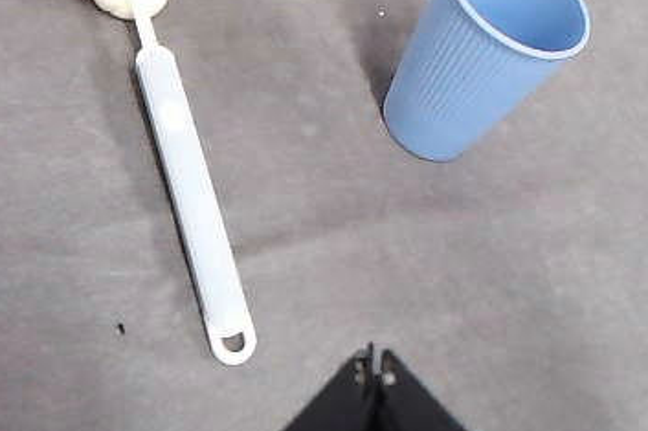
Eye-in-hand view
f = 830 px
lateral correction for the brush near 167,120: Left: 9.8 centimetres.
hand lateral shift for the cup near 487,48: Right: 5.4 centimetres.
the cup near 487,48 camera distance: 39.6 centimetres.
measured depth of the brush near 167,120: 39.5 centimetres.
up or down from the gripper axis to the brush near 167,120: Down.
